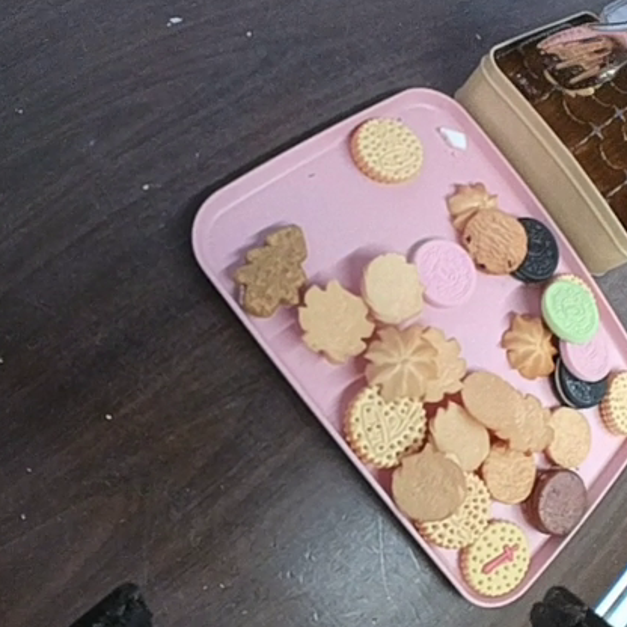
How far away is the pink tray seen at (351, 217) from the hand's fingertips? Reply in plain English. Straight-line range from the fingertips to the pink tray: 25.2 centimetres.
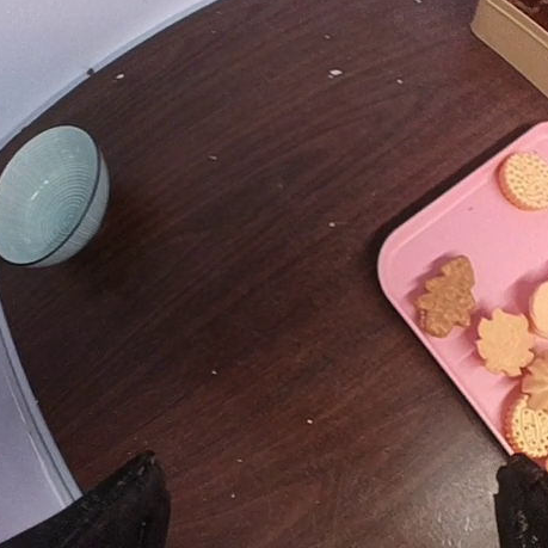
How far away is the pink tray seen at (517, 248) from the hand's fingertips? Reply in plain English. Straight-line range from the fingertips to the pink tray: 23.2 centimetres.
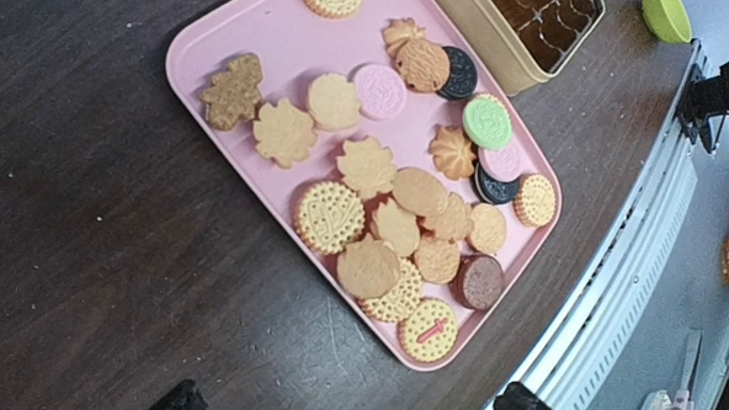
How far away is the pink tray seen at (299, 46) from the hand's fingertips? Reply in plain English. Straight-line range from the fingertips to the pink tray: 25.5 centimetres.
